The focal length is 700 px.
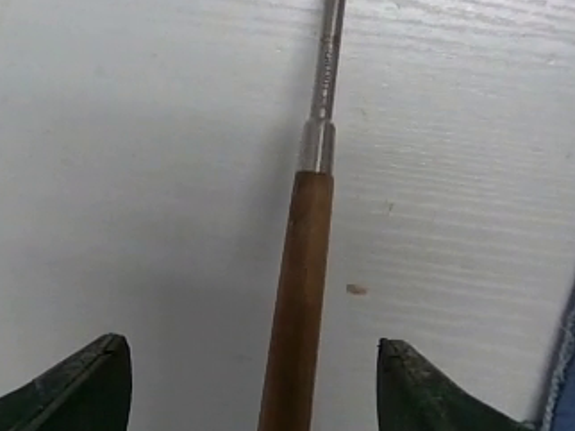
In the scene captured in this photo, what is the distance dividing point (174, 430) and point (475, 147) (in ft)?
0.463

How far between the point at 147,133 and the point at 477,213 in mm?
107

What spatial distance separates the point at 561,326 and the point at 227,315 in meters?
0.111

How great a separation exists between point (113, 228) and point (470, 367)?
128 millimetres

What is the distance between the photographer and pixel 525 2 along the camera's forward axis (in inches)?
8.27

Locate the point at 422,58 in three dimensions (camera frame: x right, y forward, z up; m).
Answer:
(0.040, 0.215, 0.047)

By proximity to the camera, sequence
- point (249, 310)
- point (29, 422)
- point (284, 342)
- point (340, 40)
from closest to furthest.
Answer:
point (29, 422)
point (284, 342)
point (340, 40)
point (249, 310)

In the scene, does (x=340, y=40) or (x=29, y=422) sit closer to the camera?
(x=29, y=422)

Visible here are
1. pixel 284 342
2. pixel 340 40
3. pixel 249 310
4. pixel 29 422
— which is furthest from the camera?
pixel 249 310

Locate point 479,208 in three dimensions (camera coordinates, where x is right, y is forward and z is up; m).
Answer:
(0.061, 0.223, 0.002)

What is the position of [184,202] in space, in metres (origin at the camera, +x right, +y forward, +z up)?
(-0.033, 0.227, 0.004)

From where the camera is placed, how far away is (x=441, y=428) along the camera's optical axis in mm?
92

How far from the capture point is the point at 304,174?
18.8 cm

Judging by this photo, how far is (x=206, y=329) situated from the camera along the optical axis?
236 mm

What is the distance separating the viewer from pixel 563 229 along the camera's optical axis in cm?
22.3

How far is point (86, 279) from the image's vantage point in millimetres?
235

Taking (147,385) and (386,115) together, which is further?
(147,385)

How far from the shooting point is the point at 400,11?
0.212 metres

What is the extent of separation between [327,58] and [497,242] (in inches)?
3.11

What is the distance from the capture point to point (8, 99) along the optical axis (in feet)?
0.730

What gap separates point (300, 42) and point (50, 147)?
86 mm

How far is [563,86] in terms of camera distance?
214 millimetres
